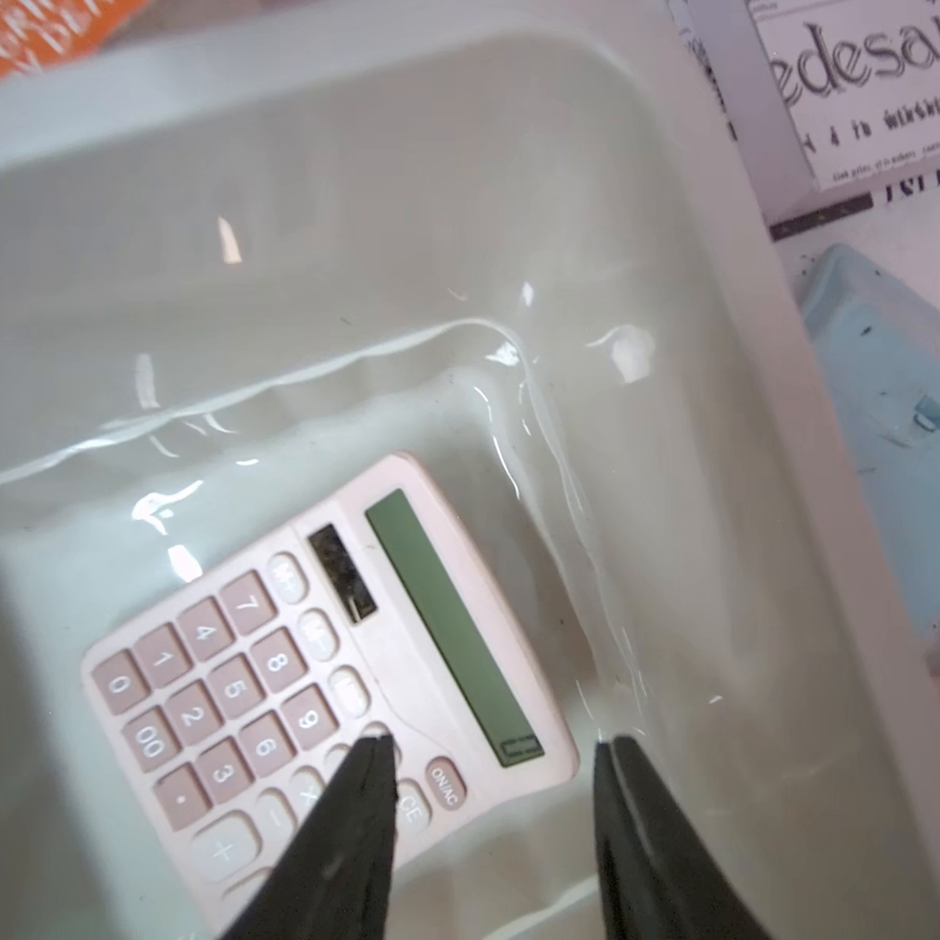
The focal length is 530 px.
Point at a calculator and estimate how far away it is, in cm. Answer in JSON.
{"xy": [351, 631], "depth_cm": 17.9}
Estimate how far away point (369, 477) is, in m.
0.18
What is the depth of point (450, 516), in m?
0.18
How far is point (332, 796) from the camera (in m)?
0.08
